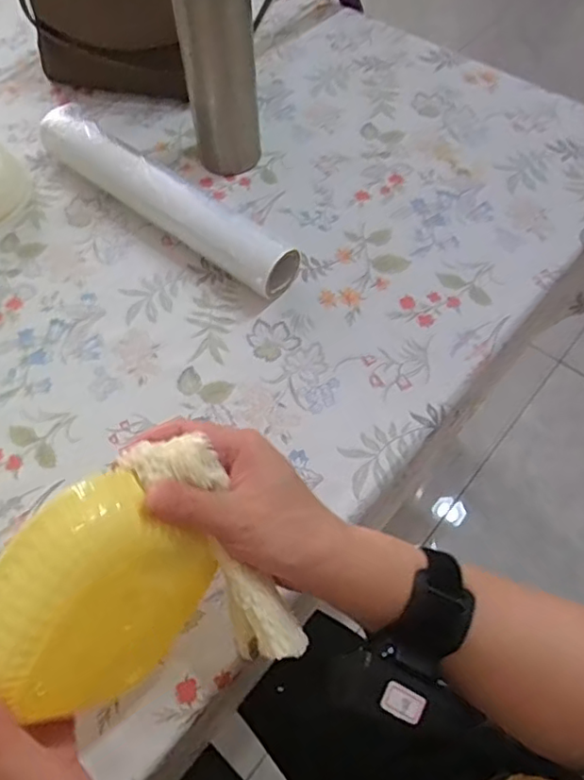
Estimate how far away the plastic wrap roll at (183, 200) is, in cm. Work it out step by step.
Endpoints: (42, 121), (292, 282)
True span ≈ 28.2 cm
Apparent span = √((292 − 42)² + (282 − 121)²) = 297 px
Focal length ≈ 600 px
Distance from the camera = focal length × true span ÷ apparent span = 600 × 28.2 ÷ 297 = 57.0 cm
